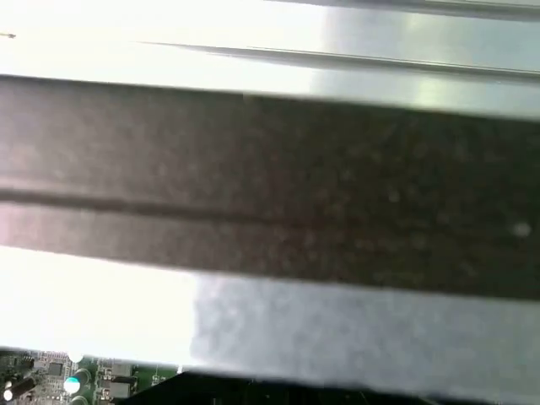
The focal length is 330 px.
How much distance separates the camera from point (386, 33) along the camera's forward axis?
0.624 ft

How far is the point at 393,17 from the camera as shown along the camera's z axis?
19.0cm

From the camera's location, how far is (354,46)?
19.1cm

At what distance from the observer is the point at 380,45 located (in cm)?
19.0

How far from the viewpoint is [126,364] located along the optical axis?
163mm

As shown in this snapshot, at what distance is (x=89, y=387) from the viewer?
168 millimetres

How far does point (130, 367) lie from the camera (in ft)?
0.536

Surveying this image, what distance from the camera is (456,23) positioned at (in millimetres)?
189

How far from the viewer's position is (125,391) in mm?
161
